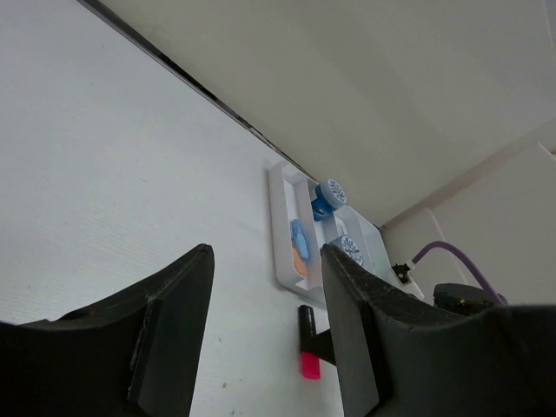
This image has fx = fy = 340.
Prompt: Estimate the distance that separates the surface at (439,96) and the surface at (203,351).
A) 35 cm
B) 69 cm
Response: B)

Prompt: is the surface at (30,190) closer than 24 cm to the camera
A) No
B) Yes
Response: A)

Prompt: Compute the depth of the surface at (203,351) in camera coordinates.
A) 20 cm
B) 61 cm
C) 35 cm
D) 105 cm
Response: C)

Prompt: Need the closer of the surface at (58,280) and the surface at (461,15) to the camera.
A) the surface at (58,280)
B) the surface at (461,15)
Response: A)

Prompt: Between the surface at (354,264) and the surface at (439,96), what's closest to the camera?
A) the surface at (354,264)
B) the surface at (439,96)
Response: A)

